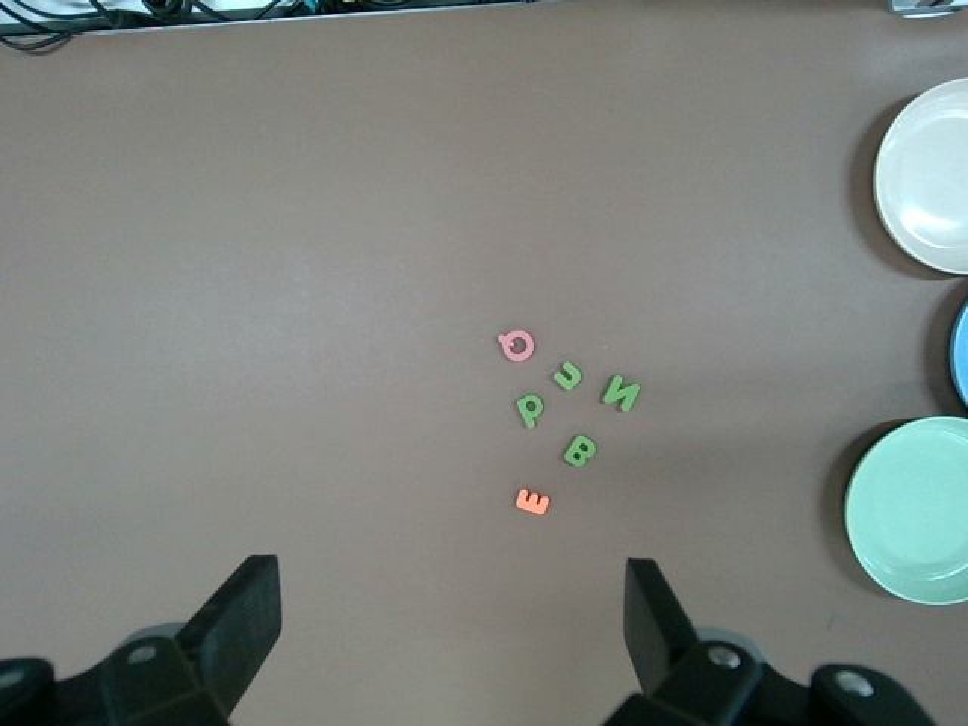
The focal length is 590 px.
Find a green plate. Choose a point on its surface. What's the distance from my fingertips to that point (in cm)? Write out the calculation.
Where the fingertips would meet: pixel (452, 591), depth ~ 16.4 cm
Green plate: pixel (909, 484), depth ~ 62.8 cm
Ahead = object depth - fingertip depth = 62.8 - 16.4 = 46.4 cm
Right of the fingertips ~ 46.5 cm
Down from the fingertips ~ 6.3 cm
Distance = sqrt(ahead**2 + right**2 + down**2) = sqrt(46.4**2 + 46.5**2 + 6.3**2) = 66.0 cm
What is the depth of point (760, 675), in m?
0.10
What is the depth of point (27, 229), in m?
0.62
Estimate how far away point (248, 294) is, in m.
0.62
